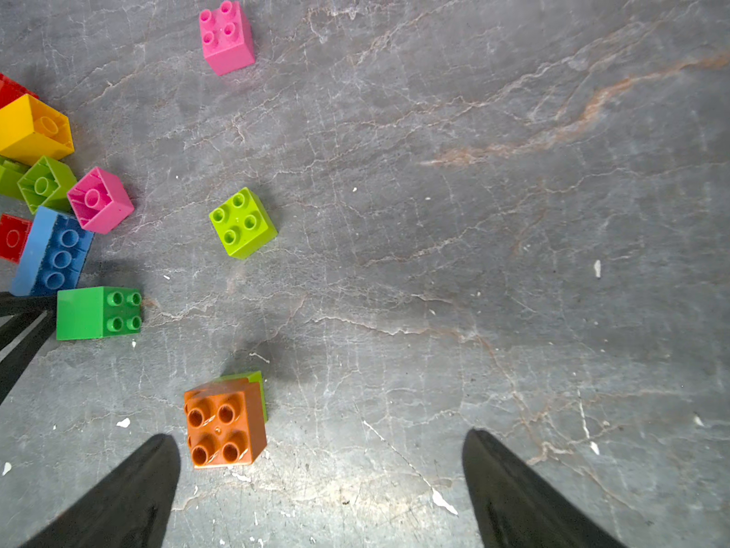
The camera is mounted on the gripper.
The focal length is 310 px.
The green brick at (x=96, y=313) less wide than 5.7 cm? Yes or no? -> yes
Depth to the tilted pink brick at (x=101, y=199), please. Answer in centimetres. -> ~22.3 cm
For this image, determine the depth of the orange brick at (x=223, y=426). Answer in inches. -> ~5.9 in
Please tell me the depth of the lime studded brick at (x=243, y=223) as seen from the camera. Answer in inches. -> ~7.8 in
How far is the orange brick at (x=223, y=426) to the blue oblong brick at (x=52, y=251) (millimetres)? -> ~182 mm
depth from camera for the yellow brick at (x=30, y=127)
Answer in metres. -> ~0.231 m
